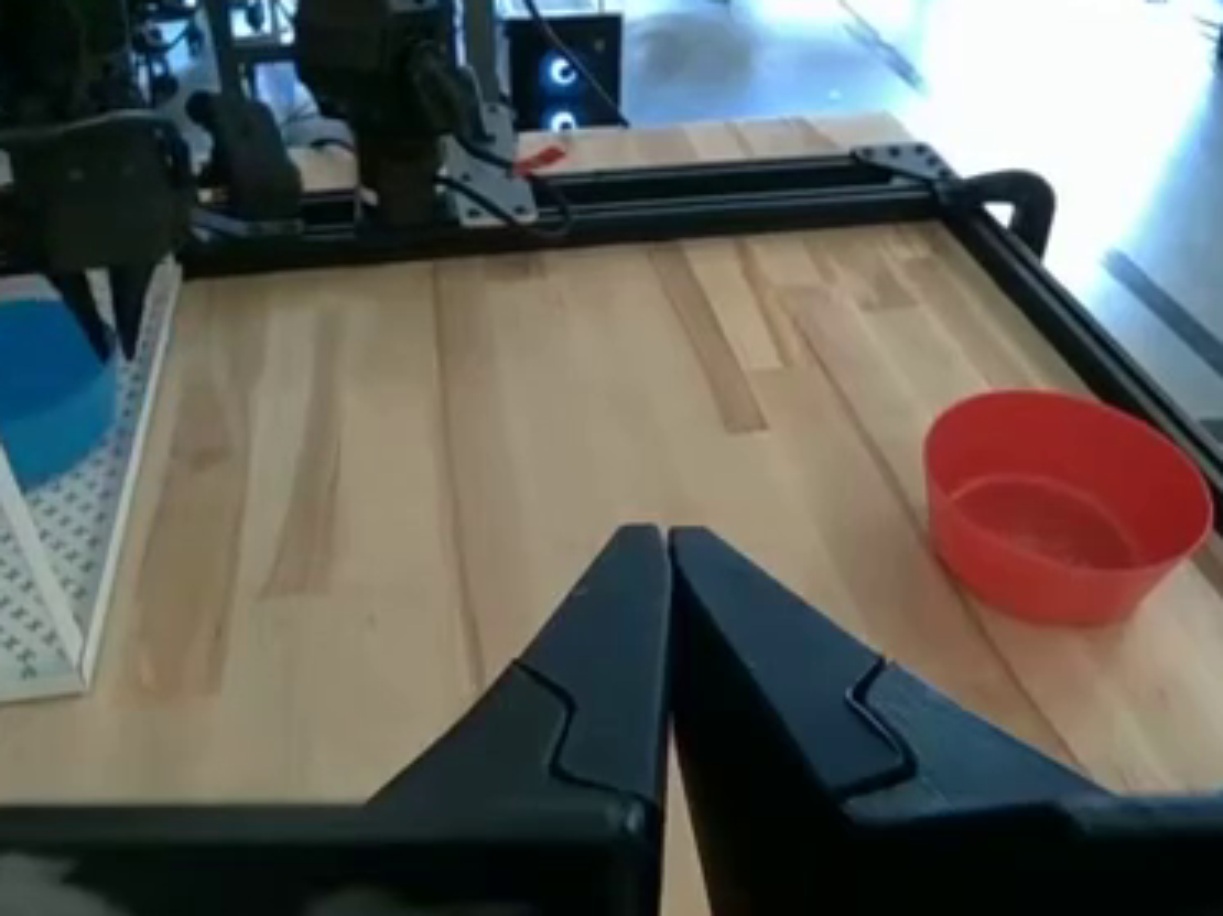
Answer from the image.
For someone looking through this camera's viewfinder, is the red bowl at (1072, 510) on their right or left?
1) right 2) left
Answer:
1
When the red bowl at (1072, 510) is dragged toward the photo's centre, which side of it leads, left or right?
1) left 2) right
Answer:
1
